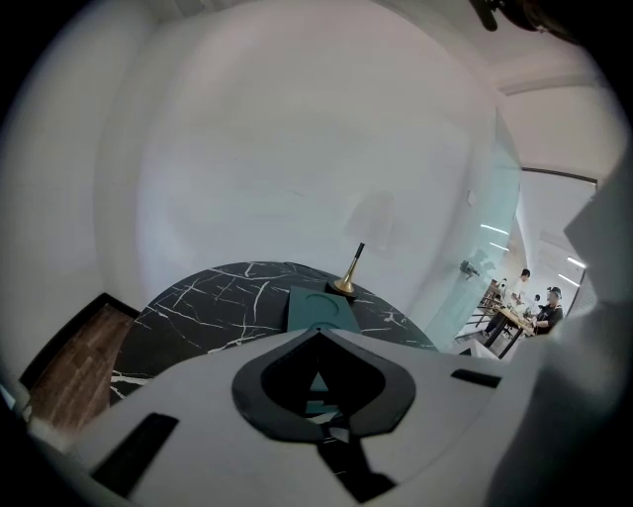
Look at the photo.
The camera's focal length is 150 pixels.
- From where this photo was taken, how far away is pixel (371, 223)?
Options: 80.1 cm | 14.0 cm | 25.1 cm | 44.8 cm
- 44.8 cm
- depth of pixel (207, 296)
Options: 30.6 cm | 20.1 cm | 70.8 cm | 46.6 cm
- 30.6 cm
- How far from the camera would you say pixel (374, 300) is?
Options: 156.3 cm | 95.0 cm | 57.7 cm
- 57.7 cm
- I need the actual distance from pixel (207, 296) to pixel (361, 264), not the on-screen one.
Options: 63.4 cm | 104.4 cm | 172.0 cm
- 63.4 cm
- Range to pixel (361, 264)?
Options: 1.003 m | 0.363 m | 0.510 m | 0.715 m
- 0.715 m
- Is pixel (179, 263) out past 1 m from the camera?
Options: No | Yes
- No
